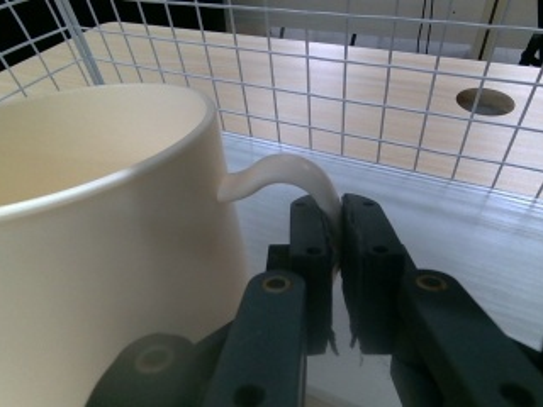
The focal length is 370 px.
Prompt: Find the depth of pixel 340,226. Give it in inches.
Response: 3.8 in

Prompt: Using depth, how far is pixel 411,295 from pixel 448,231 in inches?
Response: 6.4 in

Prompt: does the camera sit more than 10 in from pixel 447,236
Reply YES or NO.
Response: NO

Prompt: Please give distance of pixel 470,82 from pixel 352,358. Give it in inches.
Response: 12.5 in

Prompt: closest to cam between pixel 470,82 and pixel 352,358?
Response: pixel 352,358

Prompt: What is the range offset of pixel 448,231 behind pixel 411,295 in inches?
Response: 5.6 in

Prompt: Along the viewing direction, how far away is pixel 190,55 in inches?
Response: 18.2 in

